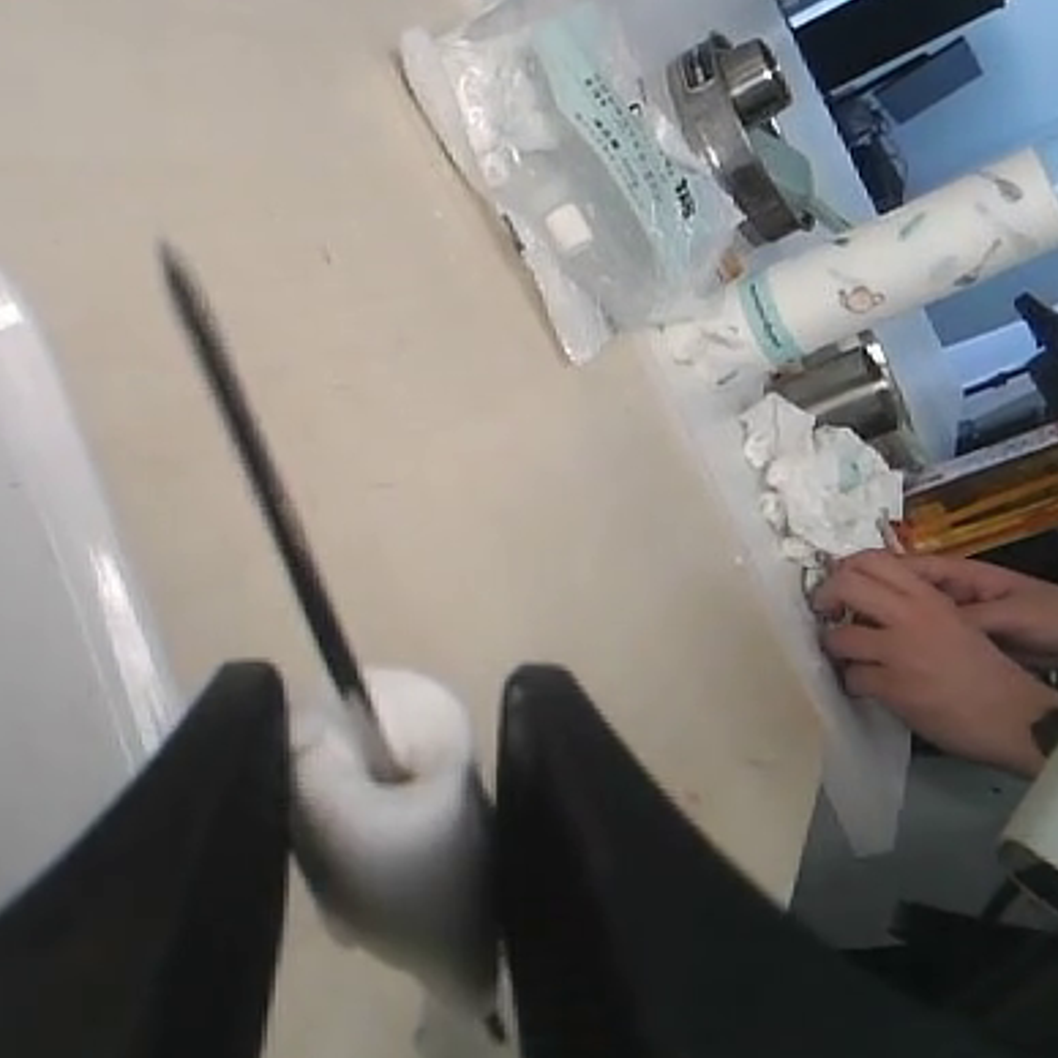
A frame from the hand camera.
Input: Would shoving the paper roll leftward bring it closer to the middle of the picture?
Output: yes
Input: If someone looks at this photo as it is, which side, right or left, should they search for the paper roll?
Output: right
